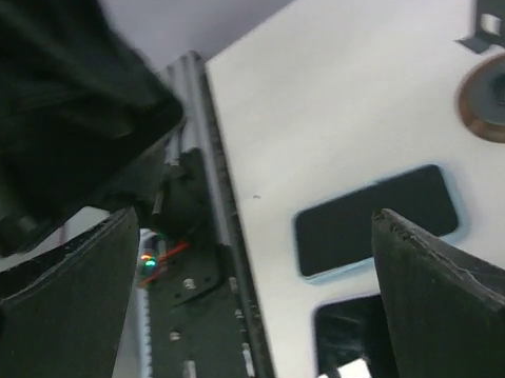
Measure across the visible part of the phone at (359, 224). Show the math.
Actual size: about 14.6 cm
Endpoints: (295, 241), (457, 199)
Apparent size = sqrt((457 - 295)^2 + (241 - 199)^2) = 167 px
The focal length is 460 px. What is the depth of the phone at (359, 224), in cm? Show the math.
Depth = focal length * actual size / apparent size = 460 * 14.6 / 167 = 40.2 cm
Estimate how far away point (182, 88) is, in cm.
68.6
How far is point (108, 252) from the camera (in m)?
0.12
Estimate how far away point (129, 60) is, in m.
0.21
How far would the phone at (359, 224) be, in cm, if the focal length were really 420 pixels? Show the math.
Depth = focal length * actual size / apparent size = 420 * 14.6 / 167 = 36.7 cm
